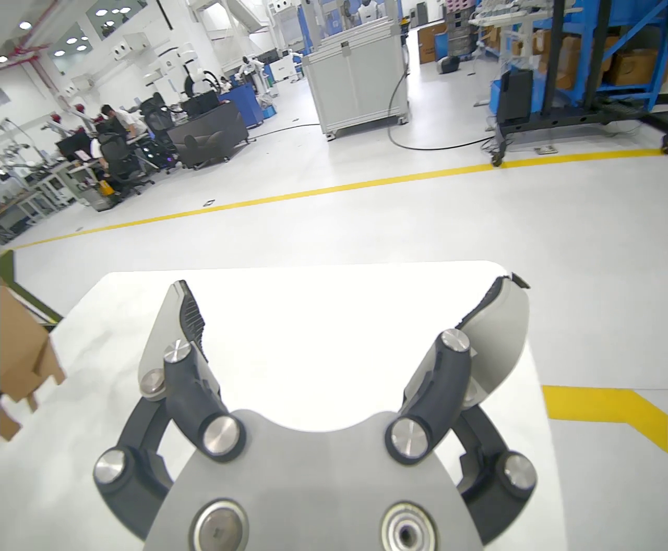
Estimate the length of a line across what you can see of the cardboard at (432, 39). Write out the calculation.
True size ≈ 62.0 cm
Edge pixels: (431, 24), (434, 61)
Apparent size = √((434 - 431)² + (61 - 24)²) = 37 px
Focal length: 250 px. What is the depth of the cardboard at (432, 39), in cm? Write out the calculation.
Distance from the camera = focal length × true size / apparent size = 250 × 62.0 / 37 = 418.9 cm
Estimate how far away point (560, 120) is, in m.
1.55
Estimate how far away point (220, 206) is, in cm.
242.8
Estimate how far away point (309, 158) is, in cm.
271.3
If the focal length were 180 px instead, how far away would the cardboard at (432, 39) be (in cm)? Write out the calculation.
Distance from the camera = focal length × true size / apparent size = 180 × 62.0 / 37 = 301.6 cm
